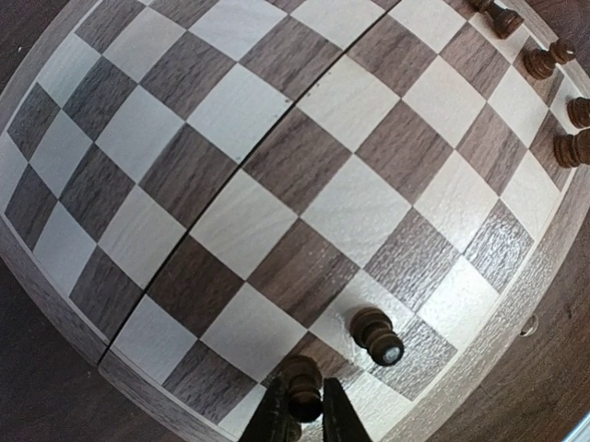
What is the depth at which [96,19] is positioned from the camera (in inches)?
4.09

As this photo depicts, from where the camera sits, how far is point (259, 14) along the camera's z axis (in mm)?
107

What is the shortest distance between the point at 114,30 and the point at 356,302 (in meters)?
0.160

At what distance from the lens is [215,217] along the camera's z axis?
110mm

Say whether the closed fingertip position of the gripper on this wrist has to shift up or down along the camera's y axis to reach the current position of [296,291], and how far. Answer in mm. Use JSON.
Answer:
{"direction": "up", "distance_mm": 31}

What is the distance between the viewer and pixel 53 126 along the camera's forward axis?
0.105 meters

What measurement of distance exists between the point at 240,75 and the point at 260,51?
13mm

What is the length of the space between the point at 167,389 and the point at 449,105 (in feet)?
0.551

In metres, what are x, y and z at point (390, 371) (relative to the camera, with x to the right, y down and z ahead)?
(0.036, 0.058, 0.116)

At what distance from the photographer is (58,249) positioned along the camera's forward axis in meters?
0.108

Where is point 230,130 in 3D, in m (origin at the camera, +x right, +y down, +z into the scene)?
(-0.027, -0.037, 0.109)

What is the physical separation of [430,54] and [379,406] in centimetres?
15.2

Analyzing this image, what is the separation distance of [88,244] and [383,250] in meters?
0.119

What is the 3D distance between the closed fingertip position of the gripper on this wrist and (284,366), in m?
0.019

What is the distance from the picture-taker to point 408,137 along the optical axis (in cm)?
11.2

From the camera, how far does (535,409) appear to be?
14.8 centimetres

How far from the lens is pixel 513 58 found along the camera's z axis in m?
0.112

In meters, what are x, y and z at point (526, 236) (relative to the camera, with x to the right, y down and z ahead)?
(0.102, 0.003, 0.116)

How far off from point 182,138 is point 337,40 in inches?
2.86

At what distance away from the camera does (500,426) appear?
0.147 metres

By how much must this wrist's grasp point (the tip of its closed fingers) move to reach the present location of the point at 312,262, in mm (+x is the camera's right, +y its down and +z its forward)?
(2, -41, 19)

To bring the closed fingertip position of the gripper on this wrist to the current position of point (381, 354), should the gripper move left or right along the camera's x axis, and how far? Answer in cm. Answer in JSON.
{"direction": "right", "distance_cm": 2.3}
